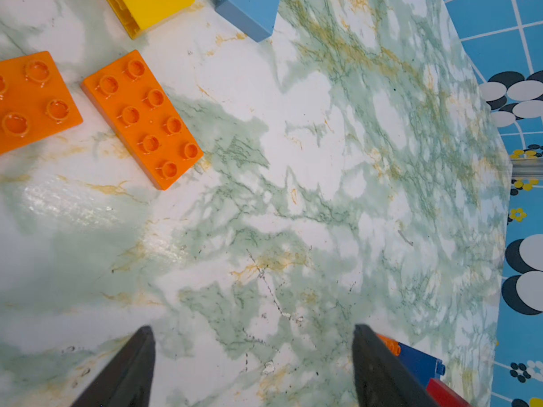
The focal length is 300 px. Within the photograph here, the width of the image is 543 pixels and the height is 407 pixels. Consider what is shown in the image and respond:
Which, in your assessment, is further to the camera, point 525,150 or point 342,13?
point 525,150

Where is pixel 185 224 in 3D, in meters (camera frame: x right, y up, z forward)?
(-0.052, -0.011, 0.181)

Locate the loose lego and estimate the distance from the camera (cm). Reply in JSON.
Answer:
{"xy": [144, 120], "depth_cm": 15.0}

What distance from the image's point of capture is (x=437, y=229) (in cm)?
45.7

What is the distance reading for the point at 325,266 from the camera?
27.8cm

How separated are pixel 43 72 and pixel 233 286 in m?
0.157

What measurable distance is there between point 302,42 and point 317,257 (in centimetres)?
17.2

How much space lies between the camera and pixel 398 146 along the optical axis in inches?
14.38

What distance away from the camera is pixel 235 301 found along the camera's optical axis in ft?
0.691

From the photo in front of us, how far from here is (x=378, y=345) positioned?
90 mm

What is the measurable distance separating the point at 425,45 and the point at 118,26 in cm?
41.2

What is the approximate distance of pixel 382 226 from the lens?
346mm

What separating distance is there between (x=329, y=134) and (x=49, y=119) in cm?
21.5

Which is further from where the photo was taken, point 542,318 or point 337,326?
point 542,318

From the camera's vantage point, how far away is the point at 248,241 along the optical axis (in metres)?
0.215

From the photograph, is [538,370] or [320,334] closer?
[320,334]

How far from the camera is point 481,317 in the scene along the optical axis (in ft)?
2.029

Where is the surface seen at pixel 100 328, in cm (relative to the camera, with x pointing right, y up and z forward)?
(-8.7, -5.9, 15.2)
